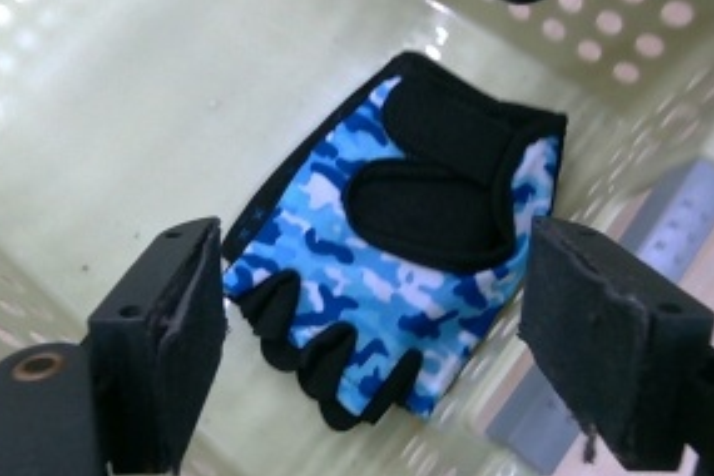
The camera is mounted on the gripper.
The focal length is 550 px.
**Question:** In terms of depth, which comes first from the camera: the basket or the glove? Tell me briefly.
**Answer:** Looks like the glove.

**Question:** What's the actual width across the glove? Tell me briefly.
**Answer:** About 88 mm.

